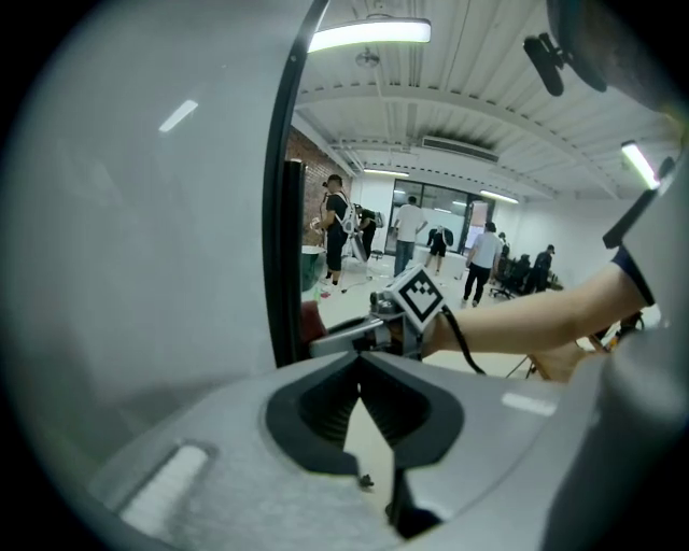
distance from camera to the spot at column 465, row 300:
2731 mm
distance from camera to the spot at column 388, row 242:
4597 mm
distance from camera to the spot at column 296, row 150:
2032 mm
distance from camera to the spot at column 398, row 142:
2551 mm
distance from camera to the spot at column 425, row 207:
4308 mm
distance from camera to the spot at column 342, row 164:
3491 mm
